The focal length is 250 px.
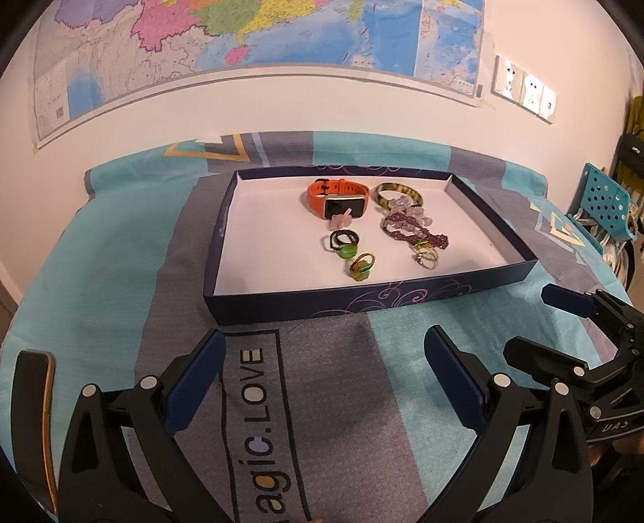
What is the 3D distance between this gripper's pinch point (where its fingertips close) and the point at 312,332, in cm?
3.2

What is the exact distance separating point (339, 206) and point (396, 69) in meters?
0.274

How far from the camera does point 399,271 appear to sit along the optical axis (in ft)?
0.661

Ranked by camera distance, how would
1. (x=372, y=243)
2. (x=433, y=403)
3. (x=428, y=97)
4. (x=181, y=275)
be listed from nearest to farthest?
(x=433, y=403) < (x=181, y=275) < (x=372, y=243) < (x=428, y=97)

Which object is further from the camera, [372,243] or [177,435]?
[372,243]

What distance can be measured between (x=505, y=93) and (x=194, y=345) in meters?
0.619

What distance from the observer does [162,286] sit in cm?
17.1

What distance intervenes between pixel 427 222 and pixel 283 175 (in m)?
0.171

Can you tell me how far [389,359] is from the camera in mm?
146

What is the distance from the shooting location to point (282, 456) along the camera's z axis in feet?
0.321

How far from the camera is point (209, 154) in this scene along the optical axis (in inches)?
12.98

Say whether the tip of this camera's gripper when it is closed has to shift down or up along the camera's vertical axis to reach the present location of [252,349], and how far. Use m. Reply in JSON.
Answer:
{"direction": "down", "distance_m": 0.022}

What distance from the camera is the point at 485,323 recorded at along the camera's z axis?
16.6 centimetres

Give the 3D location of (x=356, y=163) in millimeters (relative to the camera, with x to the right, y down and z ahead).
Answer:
(50, -154, 374)

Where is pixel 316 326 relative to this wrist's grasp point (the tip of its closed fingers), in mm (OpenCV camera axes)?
(-5, 10, 31)

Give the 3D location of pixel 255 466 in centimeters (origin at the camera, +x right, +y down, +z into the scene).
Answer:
(-3.5, 10.6, 9.1)

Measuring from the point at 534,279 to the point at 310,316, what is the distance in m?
0.251

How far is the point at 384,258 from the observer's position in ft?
0.692

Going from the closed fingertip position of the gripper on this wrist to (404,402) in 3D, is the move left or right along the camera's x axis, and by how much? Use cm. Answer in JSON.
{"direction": "right", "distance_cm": 4.8}

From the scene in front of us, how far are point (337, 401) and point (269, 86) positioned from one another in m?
0.388

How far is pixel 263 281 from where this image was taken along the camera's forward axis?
184mm

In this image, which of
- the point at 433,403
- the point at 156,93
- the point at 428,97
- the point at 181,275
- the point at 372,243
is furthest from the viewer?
the point at 428,97

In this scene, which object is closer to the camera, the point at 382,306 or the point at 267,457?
the point at 267,457

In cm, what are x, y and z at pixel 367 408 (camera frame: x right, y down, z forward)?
(2.5, 8.5, 12.2)

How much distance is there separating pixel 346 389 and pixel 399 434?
43mm

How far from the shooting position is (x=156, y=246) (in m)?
0.205

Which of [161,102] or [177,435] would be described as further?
[161,102]
